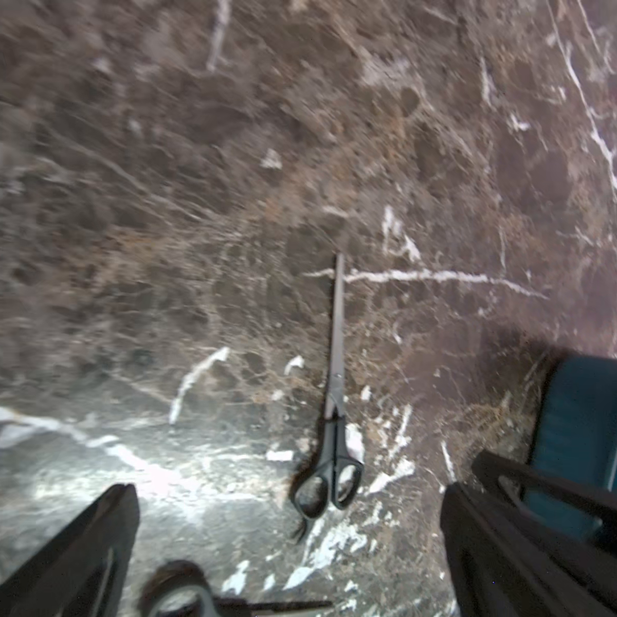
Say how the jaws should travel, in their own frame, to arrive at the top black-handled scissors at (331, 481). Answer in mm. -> 28 millimeters to the right; 103 millimeters down; 87 millimeters forward.
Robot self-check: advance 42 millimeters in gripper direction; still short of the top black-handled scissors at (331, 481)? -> Yes.
